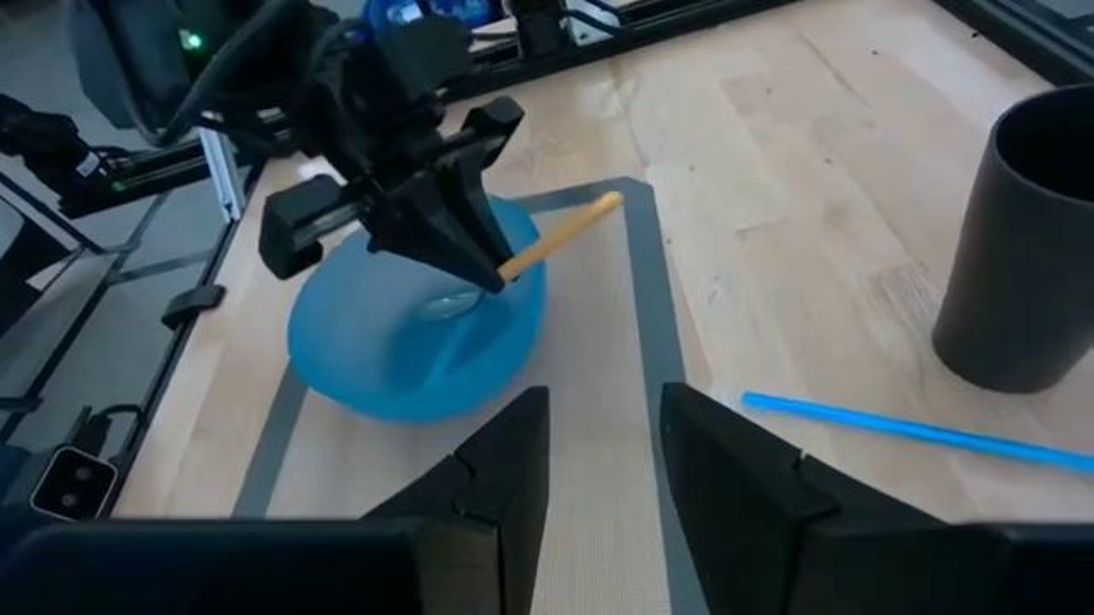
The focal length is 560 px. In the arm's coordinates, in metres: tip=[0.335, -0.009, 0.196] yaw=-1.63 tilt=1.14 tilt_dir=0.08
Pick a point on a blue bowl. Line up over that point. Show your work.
Blue bowl: at (414, 333)
Spot straight below the gripper: below the image
Error right in the image ≈ -0.167 m
Error up in the image ≈ 0.207 m
Image right, in the arm's axes = (cos(yaw), sin(yaw)) = (cos(-1.63), sin(-1.63)) = (-0.059, -0.998)
Image up, in the arm's axes = (-sin(yaw), cos(yaw)) = (0.998, -0.059)
Move = error right · image right + error up · image up = -0.167 · (-0.059, -0.998) + 0.207 · (0.998, -0.059) = (0.216, 0.154) m
Goal = tip + move = (0.335, -0.009) + (0.216, 0.154) = (0.551, 0.145) m
Distance to move = √(0.216² + 0.154²) = 0.265 m
Lined up before moving (within 0.02 m)? 0.265 ≥ 0.02, so no
